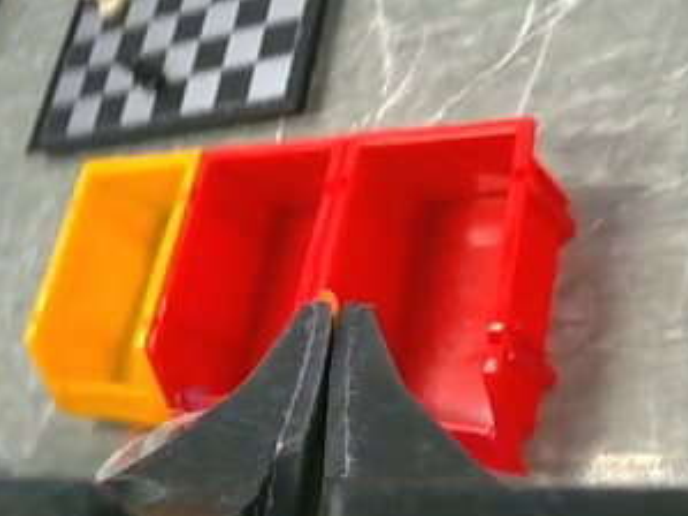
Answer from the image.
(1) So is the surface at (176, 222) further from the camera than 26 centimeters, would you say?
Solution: yes
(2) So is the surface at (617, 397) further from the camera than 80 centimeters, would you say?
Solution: no
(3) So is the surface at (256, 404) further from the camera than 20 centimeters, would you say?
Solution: no
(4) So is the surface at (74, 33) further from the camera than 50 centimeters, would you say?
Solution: yes
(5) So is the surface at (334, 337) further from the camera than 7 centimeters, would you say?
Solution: yes
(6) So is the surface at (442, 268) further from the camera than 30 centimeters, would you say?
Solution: yes
